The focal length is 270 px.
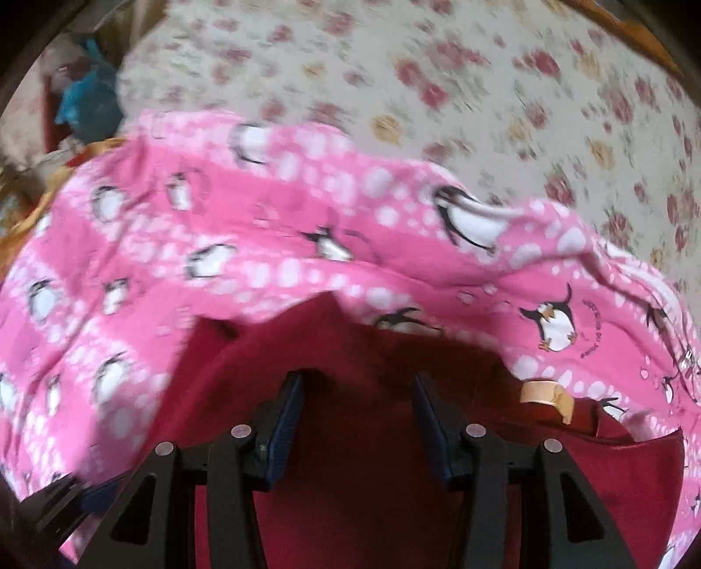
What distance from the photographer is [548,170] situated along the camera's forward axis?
0.452 ft

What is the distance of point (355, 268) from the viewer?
0.206 metres

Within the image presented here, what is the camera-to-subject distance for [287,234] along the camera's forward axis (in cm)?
22.6

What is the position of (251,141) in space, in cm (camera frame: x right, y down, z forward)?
(-8.6, -14.3, 18.4)

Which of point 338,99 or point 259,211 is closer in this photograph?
point 338,99

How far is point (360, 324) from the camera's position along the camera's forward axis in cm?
18.3

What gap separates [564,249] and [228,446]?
0.192 metres

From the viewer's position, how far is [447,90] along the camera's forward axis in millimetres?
140

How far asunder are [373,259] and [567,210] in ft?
0.480

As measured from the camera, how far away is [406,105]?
0.519 ft

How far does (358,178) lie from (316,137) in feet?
0.170

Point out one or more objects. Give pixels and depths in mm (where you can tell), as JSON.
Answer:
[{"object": "red garment", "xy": [364, 490]}, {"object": "tan label", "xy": [548, 396], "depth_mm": 139}]

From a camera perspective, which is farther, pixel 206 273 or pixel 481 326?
pixel 206 273

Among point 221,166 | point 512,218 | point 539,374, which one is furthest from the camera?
point 221,166

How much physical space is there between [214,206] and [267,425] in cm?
23.4

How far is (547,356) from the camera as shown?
0.159 meters

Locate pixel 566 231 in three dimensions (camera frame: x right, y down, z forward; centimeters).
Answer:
(12.5, -4.6, 11.7)

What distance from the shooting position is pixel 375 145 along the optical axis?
0.594ft
